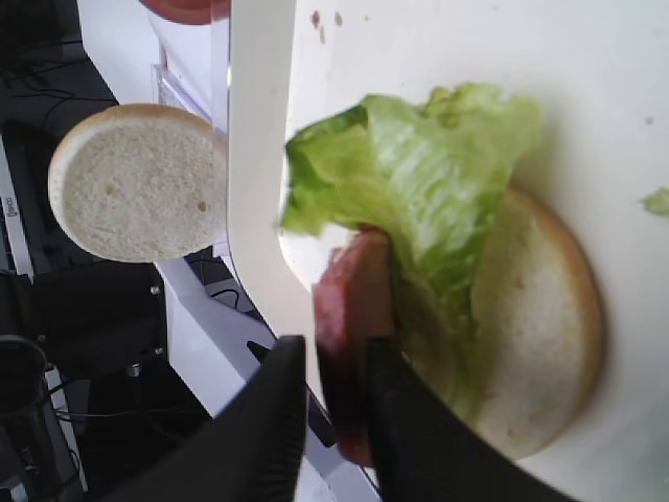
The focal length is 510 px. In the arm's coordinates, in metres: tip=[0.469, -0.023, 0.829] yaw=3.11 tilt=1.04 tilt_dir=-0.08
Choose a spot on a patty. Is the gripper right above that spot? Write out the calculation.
Patty: pixel (350, 303)
Where the gripper would land: (336, 376)
Error right in the image ≈ 0.003 m
Error up in the image ≈ 0.020 m
Image right, in the arm's axes = (cos(yaw), sin(yaw)) = (cos(3.11), sin(3.11)) = (-1.000, 0.032)
Image up, in the arm's axes = (-sin(yaw), cos(yaw)) = (-0.032, -1.000)
Move = error right × image right + error up × image up = 0.003 × (-1.000, 0.032) + 0.020 × (-0.032, -1.000) = (-0.004, -0.020) m
Goal = tip + move = (0.469, -0.023) + (-0.004, -0.020) = (0.465, -0.043) m
Distance to move = √((-0.004)² + (-0.020)²) = 0.02040 m
Lined up (within 0.02 m)? 0.02040 ≥ 0.02, so no
